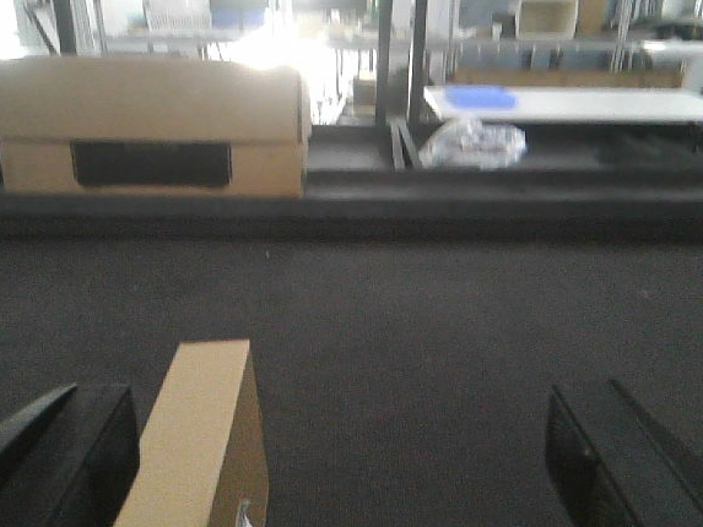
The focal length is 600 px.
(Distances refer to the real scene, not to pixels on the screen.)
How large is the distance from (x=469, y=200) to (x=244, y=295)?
39.8 centimetres

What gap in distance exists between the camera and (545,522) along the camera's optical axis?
51.3cm

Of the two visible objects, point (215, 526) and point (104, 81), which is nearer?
point (215, 526)

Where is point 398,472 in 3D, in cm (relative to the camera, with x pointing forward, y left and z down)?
(55.8, -4.2, 18.8)

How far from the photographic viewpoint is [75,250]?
3.124 ft

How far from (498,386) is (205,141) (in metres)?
0.591

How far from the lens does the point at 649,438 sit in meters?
0.090

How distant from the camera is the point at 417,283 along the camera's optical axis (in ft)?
2.874

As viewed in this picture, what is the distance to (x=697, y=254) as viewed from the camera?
98.5 cm

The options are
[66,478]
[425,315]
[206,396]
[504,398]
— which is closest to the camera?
[66,478]

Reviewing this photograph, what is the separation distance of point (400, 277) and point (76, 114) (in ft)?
1.844

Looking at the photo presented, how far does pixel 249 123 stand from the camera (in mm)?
955

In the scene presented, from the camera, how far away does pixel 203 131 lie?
0.959 meters

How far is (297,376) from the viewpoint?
26.70 inches

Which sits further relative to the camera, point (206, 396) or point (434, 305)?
point (434, 305)

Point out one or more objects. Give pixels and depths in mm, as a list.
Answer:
- tan package (195, 451): 345 mm

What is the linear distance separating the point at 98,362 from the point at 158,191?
380mm

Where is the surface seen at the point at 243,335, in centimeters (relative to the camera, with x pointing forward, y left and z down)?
(74.7, 13.2, 8.8)
